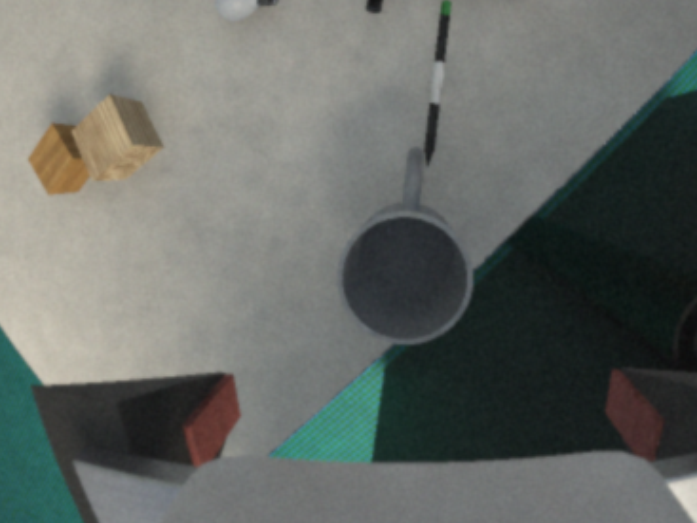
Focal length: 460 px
From this vantage point, how far off is the pen at pixel (437, 80)? I need it in millimeters. Just the number. Answer: 299
Can you tell how far the mug at pixel (405, 269) is from the camera? I need it in millimeters. Just the number. Answer: 330
Where along the depth axis is the spot at pixel (337, 213), counting from the camera? I need it in millimeters. Just the number. Answer: 334
Would you say the cube at pixel (116, 139) is behind the spot at pixel (631, 366), depth-wise, from the camera's view? Answer: No.
Tell me how far into the scene the spot at pixel (289, 86) sits, measured from the camera. I need it in millimeters. Just the number. Answer: 322
